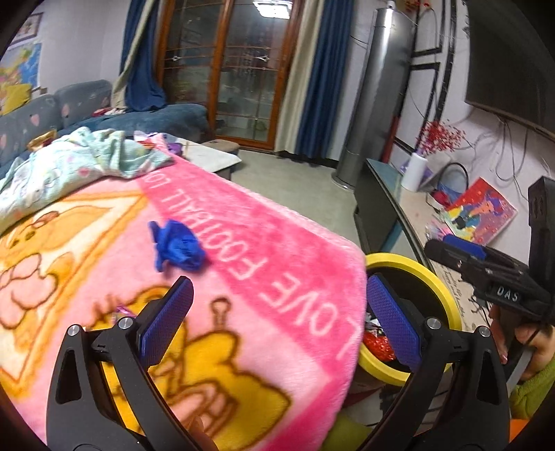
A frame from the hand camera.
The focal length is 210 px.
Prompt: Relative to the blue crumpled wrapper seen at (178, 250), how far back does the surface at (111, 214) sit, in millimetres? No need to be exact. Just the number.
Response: 68

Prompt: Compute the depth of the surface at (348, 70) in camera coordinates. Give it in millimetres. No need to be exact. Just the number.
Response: 1631

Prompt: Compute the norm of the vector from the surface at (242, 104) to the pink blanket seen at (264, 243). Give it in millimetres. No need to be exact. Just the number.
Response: 2405

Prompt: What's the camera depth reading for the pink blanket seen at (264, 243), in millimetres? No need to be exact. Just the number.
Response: 304

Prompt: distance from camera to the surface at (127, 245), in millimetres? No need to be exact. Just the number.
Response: 248

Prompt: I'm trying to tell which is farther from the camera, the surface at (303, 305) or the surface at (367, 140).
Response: surface at (367, 140)

